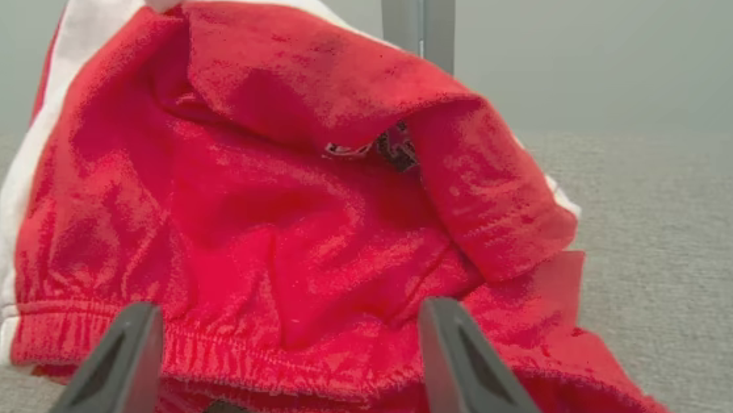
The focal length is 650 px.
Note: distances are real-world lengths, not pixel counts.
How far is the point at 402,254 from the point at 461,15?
0.52m

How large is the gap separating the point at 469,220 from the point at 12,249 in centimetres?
13.7

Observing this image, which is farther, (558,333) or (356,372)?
(558,333)

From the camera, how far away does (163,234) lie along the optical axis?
19.2 centimetres

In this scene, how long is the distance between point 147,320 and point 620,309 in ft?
0.65

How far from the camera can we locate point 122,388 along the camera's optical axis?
8.2 centimetres

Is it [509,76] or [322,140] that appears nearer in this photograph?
[322,140]

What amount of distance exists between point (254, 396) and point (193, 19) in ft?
0.38

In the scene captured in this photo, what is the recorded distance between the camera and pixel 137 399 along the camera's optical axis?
0.280 feet

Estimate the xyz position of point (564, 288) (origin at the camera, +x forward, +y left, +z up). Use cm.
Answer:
(21.8, -6.2, -2.7)

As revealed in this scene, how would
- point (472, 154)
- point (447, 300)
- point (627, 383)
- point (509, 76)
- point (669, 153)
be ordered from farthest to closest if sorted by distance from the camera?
1. point (509, 76)
2. point (669, 153)
3. point (472, 154)
4. point (627, 383)
5. point (447, 300)

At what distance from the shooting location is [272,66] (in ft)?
0.64

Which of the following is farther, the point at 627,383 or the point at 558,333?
the point at 558,333

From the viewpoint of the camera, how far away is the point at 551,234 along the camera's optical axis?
0.680ft

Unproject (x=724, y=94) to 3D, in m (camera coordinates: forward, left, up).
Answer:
(0.667, -0.329, 0.102)

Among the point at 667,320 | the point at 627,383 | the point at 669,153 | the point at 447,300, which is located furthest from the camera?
the point at 669,153

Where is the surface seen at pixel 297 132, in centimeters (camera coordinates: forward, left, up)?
(20.7, 2.2, 2.3)

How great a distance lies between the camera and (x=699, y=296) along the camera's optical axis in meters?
0.25

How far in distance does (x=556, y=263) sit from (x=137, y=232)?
0.13 m

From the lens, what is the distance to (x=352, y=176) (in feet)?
0.72

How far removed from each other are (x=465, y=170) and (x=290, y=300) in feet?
0.22

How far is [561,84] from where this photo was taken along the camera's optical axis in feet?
2.27

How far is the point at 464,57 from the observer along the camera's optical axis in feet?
2.29
